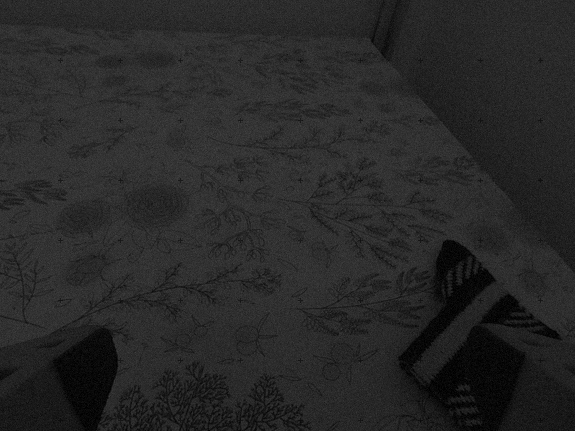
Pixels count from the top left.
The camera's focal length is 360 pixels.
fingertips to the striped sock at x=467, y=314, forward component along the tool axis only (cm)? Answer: 6.8 centimeters.
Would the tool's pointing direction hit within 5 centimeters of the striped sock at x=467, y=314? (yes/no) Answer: No.
